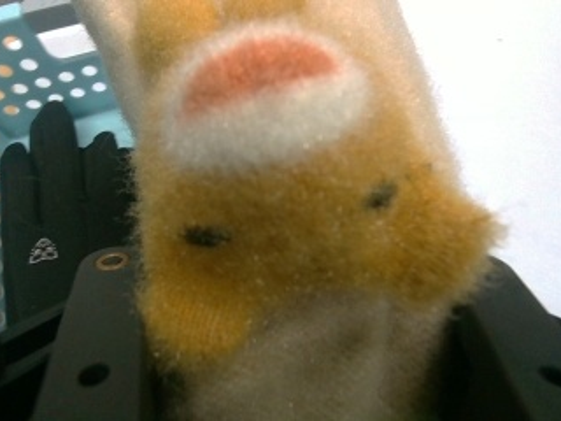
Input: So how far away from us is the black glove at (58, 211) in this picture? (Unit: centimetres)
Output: 20 cm
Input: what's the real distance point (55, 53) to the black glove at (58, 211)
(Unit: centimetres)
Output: 10 cm
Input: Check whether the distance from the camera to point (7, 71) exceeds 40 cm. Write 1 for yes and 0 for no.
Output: 0
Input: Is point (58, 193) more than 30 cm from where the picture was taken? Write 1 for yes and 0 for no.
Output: 0
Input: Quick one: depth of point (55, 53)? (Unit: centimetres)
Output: 21 cm
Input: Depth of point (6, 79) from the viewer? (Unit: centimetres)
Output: 21 cm
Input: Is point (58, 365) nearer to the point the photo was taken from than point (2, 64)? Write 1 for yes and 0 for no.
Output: 1
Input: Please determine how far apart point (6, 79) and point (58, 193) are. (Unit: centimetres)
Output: 8 cm
